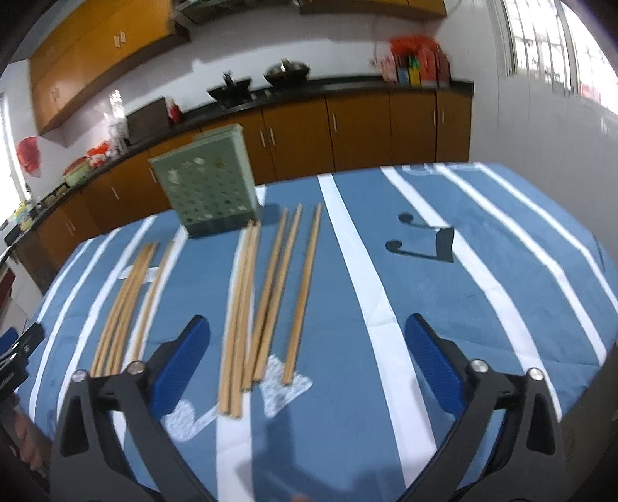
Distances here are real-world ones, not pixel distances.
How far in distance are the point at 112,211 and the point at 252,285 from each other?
1794 mm

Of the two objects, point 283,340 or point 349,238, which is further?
point 349,238

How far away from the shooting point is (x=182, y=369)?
0.247ft

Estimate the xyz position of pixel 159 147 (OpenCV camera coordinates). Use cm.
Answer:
(-92.3, -64.6, 115.9)

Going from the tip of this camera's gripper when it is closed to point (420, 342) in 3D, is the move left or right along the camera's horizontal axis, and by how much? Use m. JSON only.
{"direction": "right", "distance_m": 0.049}

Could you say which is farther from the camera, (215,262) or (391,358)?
(215,262)

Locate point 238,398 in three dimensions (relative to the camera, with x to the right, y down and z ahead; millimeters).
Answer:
(-55, 117, 157)

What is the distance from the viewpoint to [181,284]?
27.2 centimetres

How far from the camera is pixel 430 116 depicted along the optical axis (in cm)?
129.5

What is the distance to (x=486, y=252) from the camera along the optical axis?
234 millimetres

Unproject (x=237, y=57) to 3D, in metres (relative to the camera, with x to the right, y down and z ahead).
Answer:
(-0.546, -1.501, 1.311)

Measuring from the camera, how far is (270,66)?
4.631ft

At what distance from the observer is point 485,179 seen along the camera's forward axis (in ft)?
1.272

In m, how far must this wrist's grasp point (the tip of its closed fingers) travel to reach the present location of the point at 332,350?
0.073

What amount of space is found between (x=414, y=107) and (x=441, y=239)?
147.0cm

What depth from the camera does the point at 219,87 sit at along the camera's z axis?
117.2 centimetres

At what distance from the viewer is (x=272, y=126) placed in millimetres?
1247

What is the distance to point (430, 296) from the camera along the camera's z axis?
20.6cm

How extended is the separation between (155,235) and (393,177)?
1.542 feet

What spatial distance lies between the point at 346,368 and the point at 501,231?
0.949 ft

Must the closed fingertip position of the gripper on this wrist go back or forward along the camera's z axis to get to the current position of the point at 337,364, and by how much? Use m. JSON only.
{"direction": "forward", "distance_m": 0.044}

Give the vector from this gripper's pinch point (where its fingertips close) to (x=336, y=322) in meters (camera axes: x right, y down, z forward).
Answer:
(0.024, 0.027, 0.075)

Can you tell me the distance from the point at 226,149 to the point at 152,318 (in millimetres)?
229

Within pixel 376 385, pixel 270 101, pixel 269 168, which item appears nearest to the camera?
pixel 376 385

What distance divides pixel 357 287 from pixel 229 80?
1512 millimetres

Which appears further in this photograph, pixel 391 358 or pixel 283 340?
pixel 283 340

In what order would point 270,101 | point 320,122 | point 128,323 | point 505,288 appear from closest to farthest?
point 505,288
point 128,323
point 270,101
point 320,122
